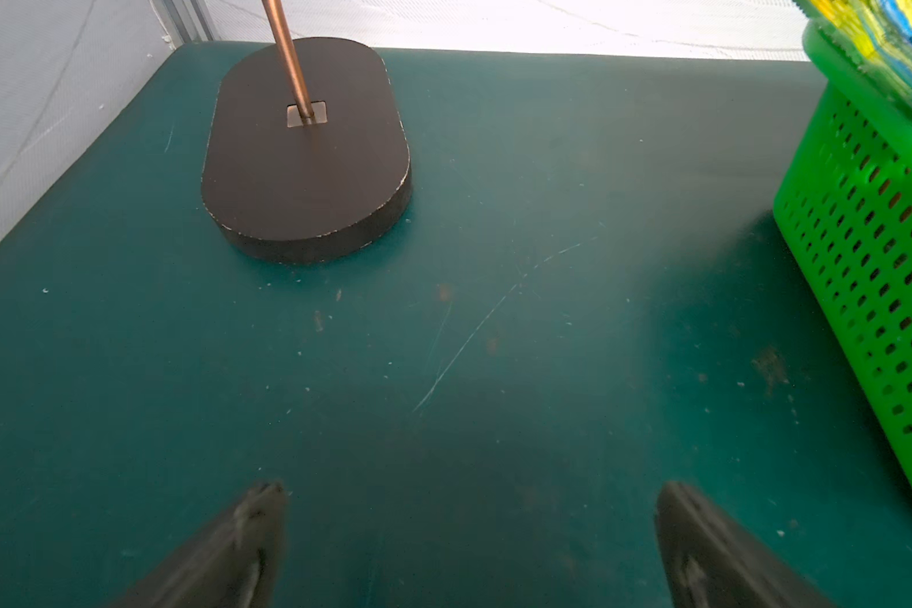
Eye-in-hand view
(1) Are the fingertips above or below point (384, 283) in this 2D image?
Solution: below
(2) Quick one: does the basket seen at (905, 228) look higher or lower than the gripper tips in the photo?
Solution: higher
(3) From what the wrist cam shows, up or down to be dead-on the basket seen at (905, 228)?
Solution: up
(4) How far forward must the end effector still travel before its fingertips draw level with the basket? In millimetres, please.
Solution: about 77 millimeters
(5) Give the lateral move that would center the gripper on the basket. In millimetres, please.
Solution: right 165 millimeters
